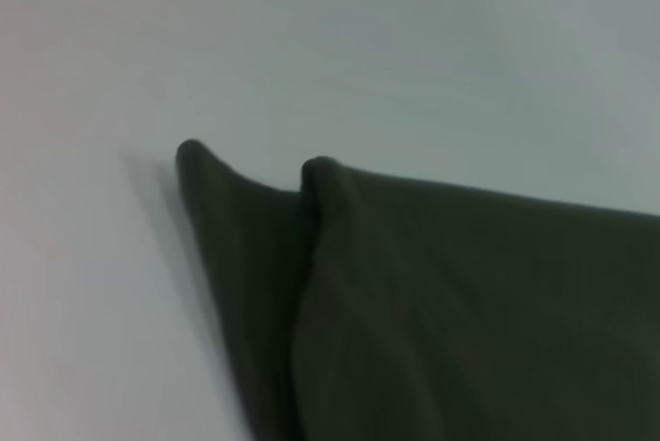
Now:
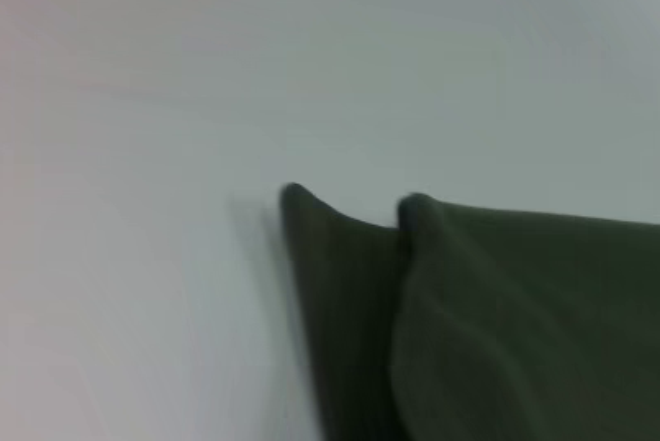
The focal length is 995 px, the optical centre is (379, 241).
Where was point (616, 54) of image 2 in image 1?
[493, 28]
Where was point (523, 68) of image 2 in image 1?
[401, 24]
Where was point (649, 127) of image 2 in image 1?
[517, 95]
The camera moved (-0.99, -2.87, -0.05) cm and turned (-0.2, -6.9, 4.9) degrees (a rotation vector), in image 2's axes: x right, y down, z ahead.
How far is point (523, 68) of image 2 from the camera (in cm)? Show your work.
Same point in image 1: (401, 24)
Lens distortion: small
Corrected for the turn = (401, 24) rotated by (0.2, 6.9, -4.9) degrees = (503, 12)
Disparity in y = 12 - 68 = -56 px
Pixels from centre = 12 - 241 = -229 px
Depth = (focal length * move down - pixels from centre * move ahead) / disparity = (995 * (-2.87) - (-229) * (-0.05)) / (-56) = (-2855.65 - 11.45) / (-56) = -2867.1 / (-56) = 51.2 cm
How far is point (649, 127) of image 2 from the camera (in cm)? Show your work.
Same point in image 1: (517, 95)
Lens distortion: small
Corrected for the turn = (517, 95) rotated by (0.2, 6.9, -4.9) degrees = (628, 71)
Disparity in y = 71 - 127 = -56 px
Pixels from centre = 71 - 241 = -170 px
Depth = (focal length * move down - pixels from centre * move ahead) / disparity = (995 * (-2.87) - (-170) * (-0.05)) / (-56) = (-2855.65 - 8.5) / (-56) = -2864.15 / (-56) = 51.1 cm
